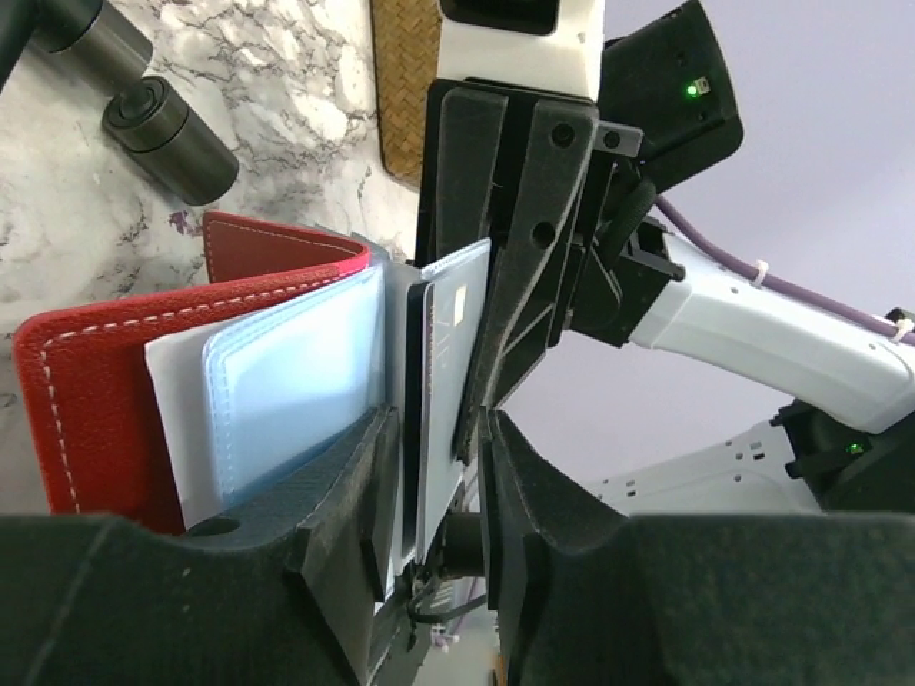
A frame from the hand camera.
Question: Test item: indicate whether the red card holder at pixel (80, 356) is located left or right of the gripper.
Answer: left

